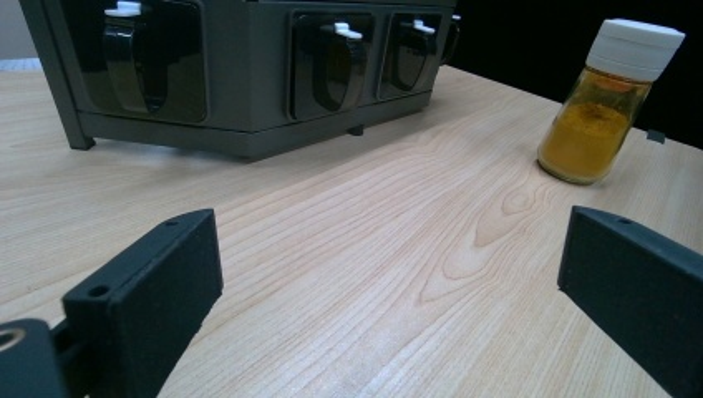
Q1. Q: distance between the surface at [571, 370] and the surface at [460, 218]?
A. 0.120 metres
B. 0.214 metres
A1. A

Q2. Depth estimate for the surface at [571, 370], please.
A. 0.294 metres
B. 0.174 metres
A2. B

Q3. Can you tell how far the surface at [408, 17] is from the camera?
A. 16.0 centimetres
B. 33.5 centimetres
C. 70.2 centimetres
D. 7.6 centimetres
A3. B

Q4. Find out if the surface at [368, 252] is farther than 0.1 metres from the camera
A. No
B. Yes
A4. B

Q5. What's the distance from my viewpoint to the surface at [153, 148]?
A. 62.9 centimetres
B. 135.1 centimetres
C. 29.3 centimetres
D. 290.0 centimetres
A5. C

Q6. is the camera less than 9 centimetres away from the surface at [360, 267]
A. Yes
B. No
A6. B

